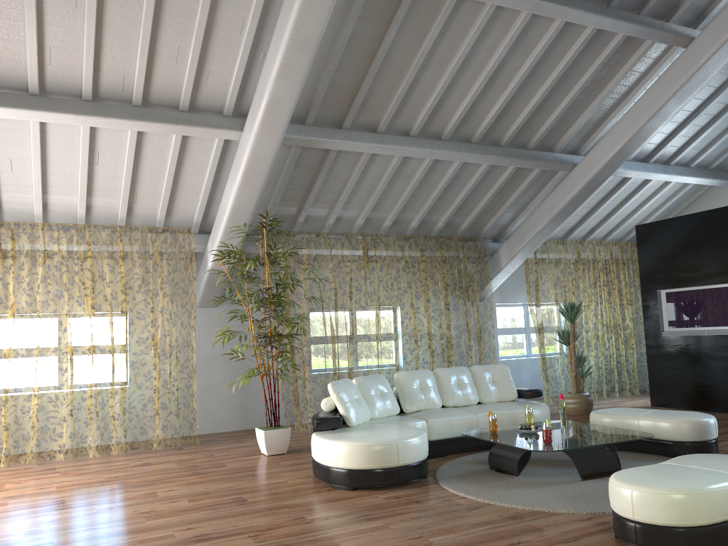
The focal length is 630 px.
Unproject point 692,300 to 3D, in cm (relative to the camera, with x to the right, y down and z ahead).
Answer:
(435, 36, 833)

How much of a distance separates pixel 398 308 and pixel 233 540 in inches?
383

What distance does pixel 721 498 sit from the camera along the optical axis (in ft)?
10.5

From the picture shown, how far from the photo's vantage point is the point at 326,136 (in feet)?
21.8

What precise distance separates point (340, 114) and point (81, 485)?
435 cm

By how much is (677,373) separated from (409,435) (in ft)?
17.3

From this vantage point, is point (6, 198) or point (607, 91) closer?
point (6, 198)

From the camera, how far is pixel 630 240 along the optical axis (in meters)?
11.0

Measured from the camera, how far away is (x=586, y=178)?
795cm

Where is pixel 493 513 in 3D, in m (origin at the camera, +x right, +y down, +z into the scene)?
(0.84, 1.56, 4.09)

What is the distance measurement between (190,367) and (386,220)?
21.2 feet

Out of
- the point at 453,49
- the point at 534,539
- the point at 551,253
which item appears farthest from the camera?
the point at 551,253

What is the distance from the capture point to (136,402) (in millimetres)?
13107

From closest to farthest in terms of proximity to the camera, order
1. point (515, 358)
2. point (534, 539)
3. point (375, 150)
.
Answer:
1. point (534, 539)
2. point (375, 150)
3. point (515, 358)

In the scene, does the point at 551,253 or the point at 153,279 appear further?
the point at 551,253

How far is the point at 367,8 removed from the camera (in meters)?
5.67

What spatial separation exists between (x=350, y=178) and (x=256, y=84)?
1.90m

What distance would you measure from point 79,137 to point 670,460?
18.9ft

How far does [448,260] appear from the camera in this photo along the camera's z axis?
14.5 metres

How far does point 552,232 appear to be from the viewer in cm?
887

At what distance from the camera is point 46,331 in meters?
13.5

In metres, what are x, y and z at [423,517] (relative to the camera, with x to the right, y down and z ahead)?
(0.38, 1.58, 4.09)

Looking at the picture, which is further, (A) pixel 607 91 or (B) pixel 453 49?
(A) pixel 607 91
